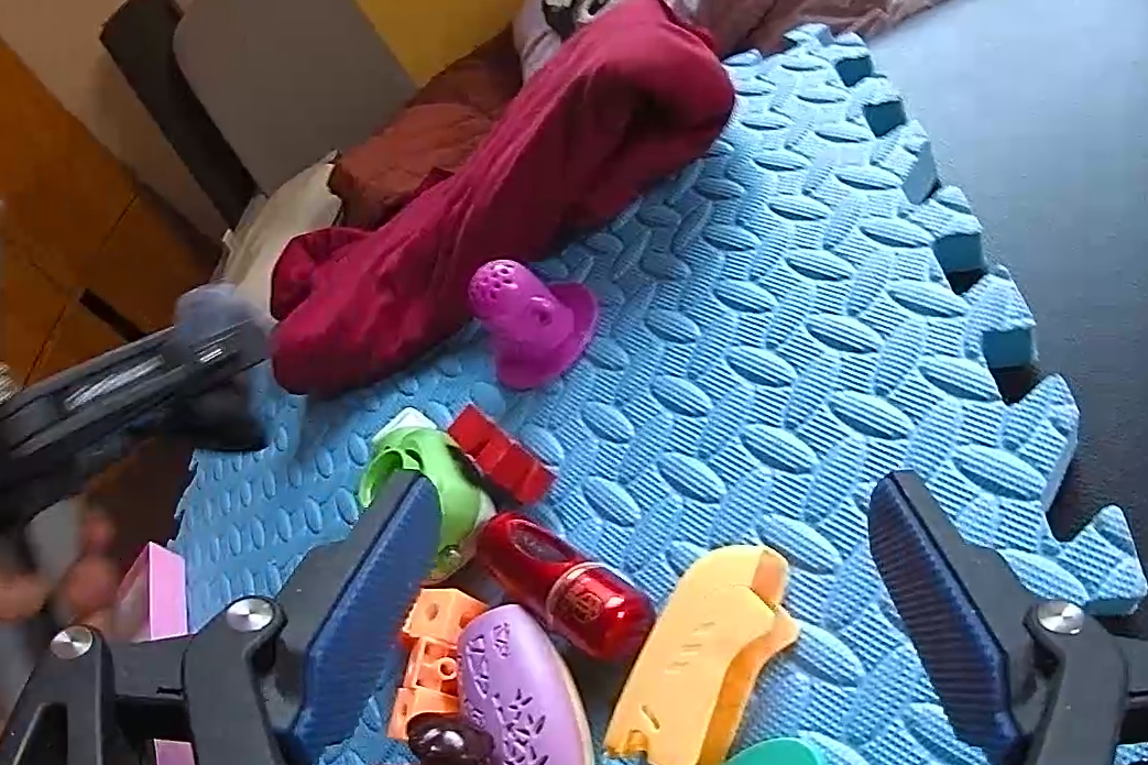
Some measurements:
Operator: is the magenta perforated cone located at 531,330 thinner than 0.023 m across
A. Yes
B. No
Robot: B
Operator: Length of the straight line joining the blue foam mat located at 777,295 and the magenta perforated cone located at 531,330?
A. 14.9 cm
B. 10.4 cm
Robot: B
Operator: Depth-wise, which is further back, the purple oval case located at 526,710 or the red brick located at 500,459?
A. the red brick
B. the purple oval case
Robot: A
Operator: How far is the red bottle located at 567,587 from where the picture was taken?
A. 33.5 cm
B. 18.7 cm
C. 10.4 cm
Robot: B
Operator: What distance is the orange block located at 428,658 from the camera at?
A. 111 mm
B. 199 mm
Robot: B
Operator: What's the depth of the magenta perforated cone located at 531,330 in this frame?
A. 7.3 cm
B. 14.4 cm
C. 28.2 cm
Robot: C
